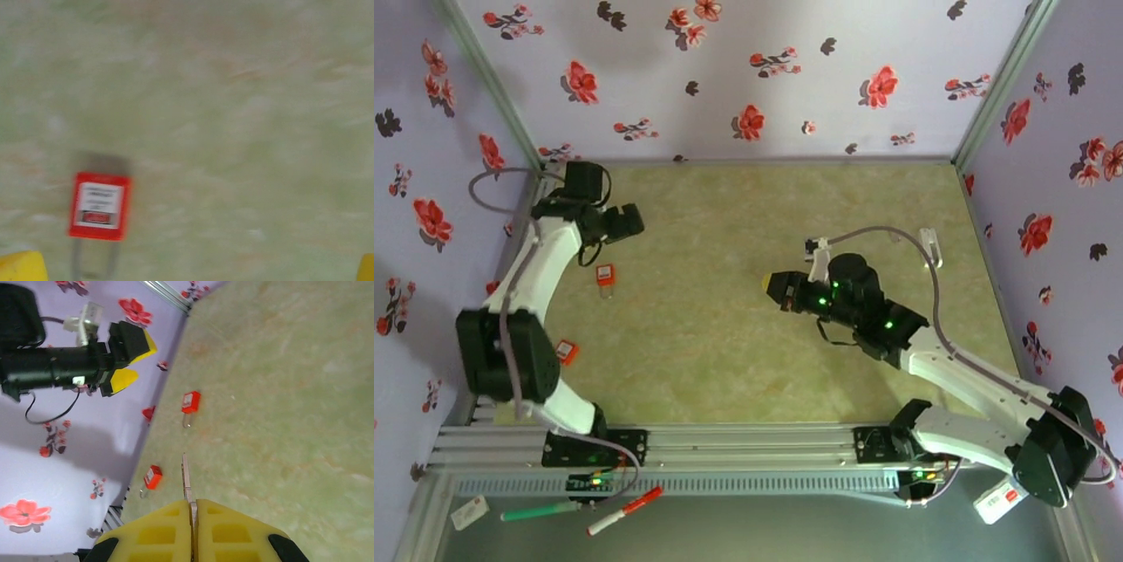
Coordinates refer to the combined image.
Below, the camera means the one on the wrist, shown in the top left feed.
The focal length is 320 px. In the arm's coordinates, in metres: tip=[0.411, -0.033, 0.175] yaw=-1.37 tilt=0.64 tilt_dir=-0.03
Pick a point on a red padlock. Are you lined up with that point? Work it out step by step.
Red padlock: pixel (100, 206)
Where the gripper would land if lowered straight down: (168, 209)
Offset right in the image: about -0.050 m
Offset up in the image: about 0.002 m
Image right, in the arm's axes = (cos(yaw), sin(yaw)) = (cos(-1.37), sin(-1.37)) = (0.199, -0.980)
Image up, in the arm's axes = (-sin(yaw), cos(yaw)) = (0.980, 0.199)
Move = offset right * image right + offset up * image up = -0.050 * (0.199, -0.980) + 0.002 * (0.980, 0.199) = (-0.008, 0.049) m
Goal = tip + move = (0.411, -0.033) + (-0.008, 0.049) = (0.403, 0.016) m
Length of the move = sqrt((-0.008)^2 + 0.049^2) = 0.050 m
Lined up (within 0.02 m)? 0.050 >= 0.02, so no
